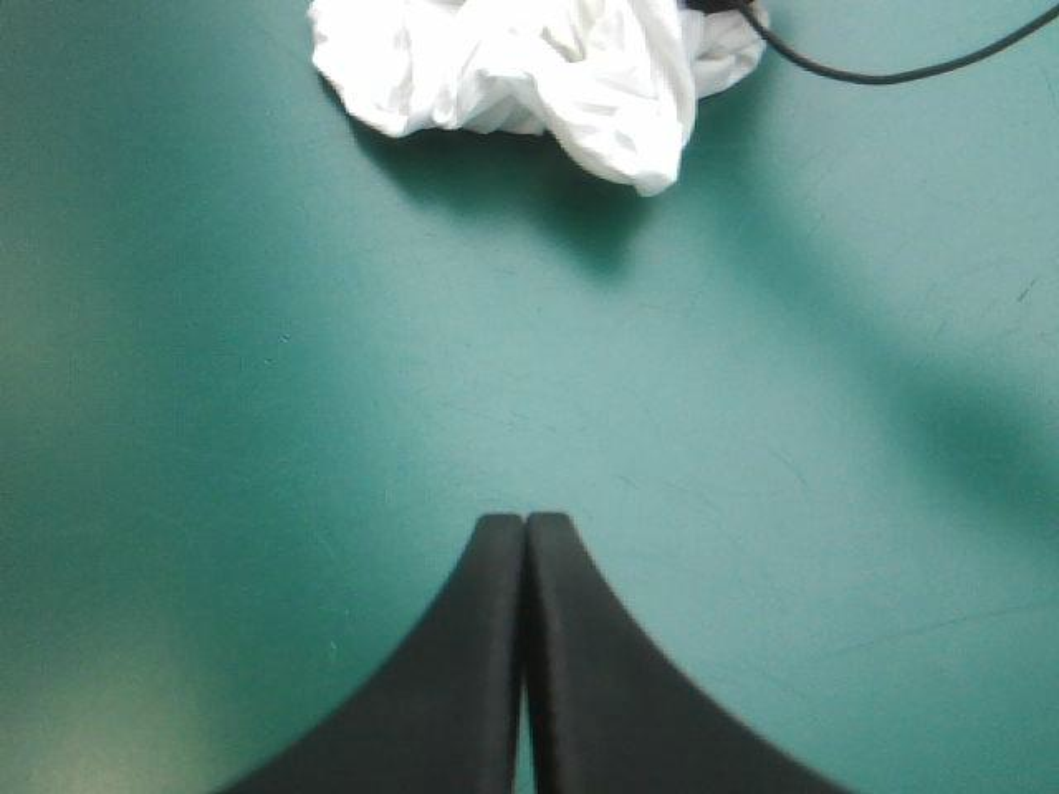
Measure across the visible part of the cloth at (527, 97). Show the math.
Actual size: about 18.8 cm
Edge pixels: (340, 97), (702, 97)
Size in pixels = 702 - 340 = 362 px
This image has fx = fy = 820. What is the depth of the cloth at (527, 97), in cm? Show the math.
Distance = focal length * actual size / size in pixels = 820 * 18.8 / 362 = 42.6 cm
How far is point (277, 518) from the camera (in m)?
0.370
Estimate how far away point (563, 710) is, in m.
0.071
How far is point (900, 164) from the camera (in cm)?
44.6
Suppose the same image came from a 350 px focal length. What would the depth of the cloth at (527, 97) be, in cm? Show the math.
Distance = focal length * actual size / size in pixels = 350 * 18.8 / 362 = 18.2 cm
